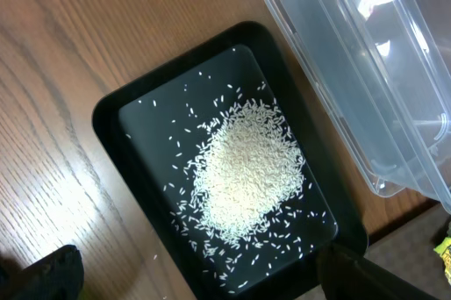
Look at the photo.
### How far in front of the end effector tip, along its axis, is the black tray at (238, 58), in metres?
Roughly 0.245m ahead of the tips.

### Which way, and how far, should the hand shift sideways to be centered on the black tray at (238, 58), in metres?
It comes to 0.042m to the right.

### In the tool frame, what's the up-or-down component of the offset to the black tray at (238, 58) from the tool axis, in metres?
0.035m up.

